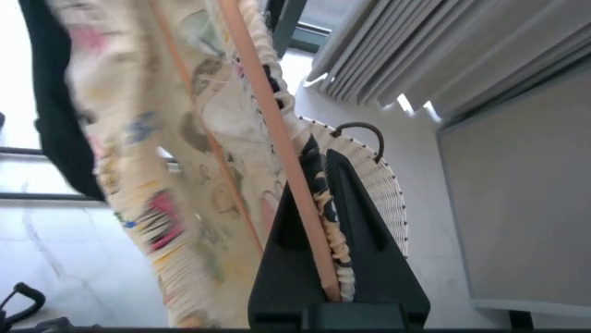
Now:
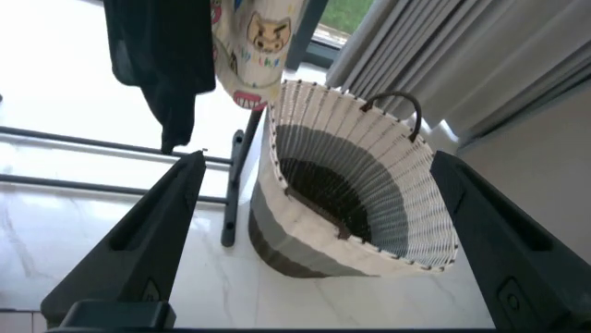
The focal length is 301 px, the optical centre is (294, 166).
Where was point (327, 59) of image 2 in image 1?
[313, 45]
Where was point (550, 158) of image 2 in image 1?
[519, 149]
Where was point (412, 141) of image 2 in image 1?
[376, 162]
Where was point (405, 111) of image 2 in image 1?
[389, 97]
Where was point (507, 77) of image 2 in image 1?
[489, 66]
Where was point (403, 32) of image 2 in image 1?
[383, 31]
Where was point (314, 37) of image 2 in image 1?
[300, 21]
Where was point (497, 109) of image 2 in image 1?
[479, 94]
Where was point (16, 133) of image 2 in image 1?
[24, 151]
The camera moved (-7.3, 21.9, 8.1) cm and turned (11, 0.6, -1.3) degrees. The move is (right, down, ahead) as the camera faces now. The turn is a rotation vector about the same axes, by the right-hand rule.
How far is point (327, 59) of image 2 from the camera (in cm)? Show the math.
Match in image 1: (313, 45)
Lens distortion: small
Corrected for the turn = (313, 45) rotated by (-11, -0.6, 1.3) degrees = (311, 108)
Shift in y = 108 − 59 = 49 px
Pixels from centre = 108 − 166 = -58 px
Depth = (focal length × move down − pixels from centre × move ahead) / shift = (301 × 21.9 − (-58) × 8.1) / 49 = (6591.9 − (-469.8)) / 49 = 7061.7 / 49 = 144.1 cm
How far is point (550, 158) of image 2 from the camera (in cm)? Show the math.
Match in image 1: (519, 149)
Lens distortion: small
Corrected for the turn = (519, 149) rotated by (-11, -0.6, 1.3) degrees = (516, 212)
Shift in y = 212 − 158 = 54 px
Pixels from centre = 212 − 166 = 46 px
Depth = (focal length × move down − pixels from centre × move ahead) / shift = (301 × 21.9 − 46 × 8.1) / 54 = (6591.9 − 372.6) / 54 = 6219.3 / 54 = 115.2 cm
